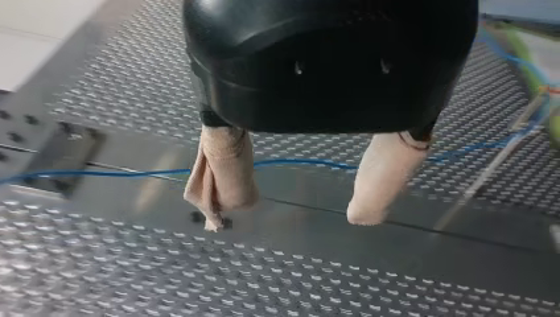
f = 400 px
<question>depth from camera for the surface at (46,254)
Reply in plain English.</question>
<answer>35 centimetres or so.</answer>
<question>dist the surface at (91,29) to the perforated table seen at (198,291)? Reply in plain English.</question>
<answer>46 centimetres or so.</answer>
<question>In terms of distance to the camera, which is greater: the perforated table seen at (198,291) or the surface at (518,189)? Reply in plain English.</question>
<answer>The surface at (518,189), I'd say.</answer>
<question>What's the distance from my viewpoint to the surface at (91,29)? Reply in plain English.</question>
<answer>About 60 centimetres.</answer>
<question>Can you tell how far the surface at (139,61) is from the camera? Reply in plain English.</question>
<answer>The depth is 58 centimetres.</answer>
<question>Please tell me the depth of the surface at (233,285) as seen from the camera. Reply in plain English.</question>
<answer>The camera is 37 centimetres from the surface at (233,285).</answer>
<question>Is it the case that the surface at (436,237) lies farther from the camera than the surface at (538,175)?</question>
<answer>nope</answer>
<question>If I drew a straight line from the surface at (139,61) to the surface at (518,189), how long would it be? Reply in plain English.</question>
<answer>roughly 56 centimetres</answer>
